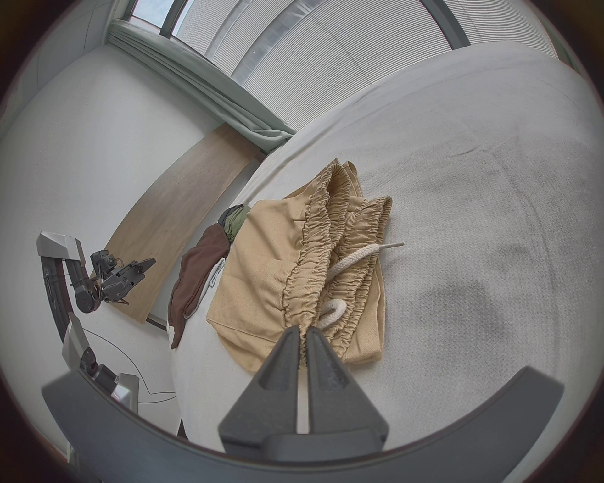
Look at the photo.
dist the surface at column 218, row 144 to the surface at column 354, row 182: 1268 mm.
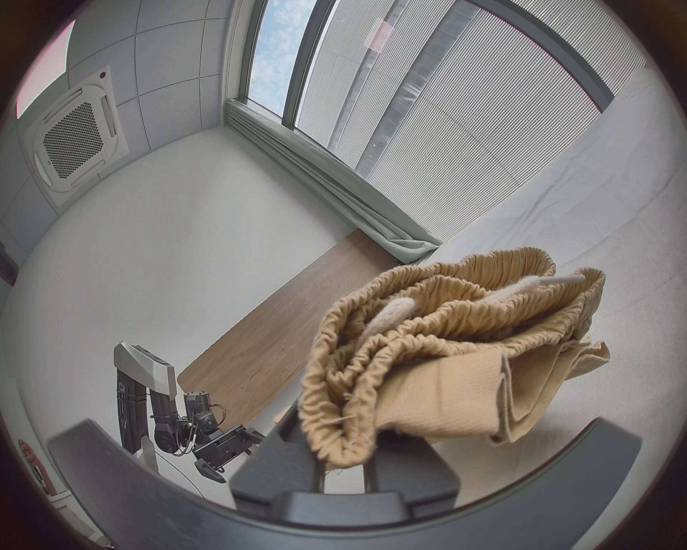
dist the surface at column 382, row 120 to the surface at column 491, row 179: 702 mm.
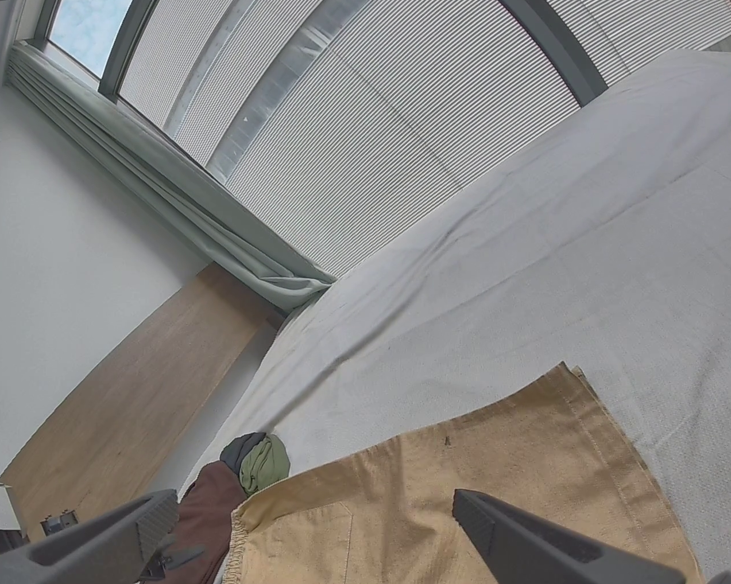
dist the surface at column 584, row 347 to the surface at column 178, row 417: 1109 mm.
